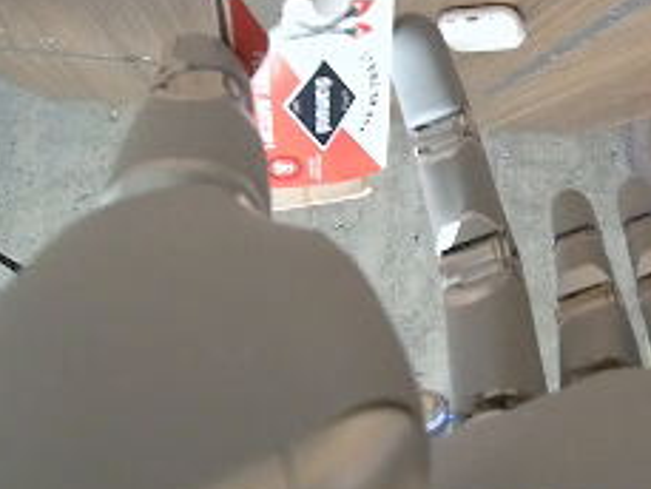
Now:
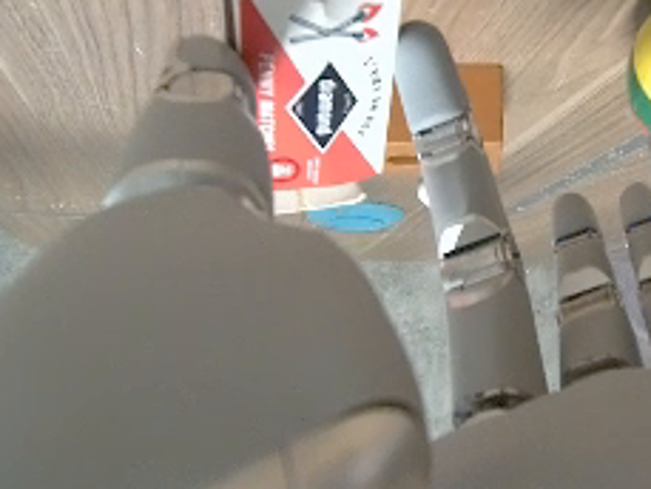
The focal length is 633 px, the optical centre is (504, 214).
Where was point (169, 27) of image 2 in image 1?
out of view
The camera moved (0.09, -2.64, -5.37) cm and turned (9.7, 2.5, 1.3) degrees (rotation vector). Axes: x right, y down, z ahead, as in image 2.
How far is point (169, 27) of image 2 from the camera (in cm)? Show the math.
Match in image 1: out of view, so can't triangulate
Depth ≈ 27.1 cm
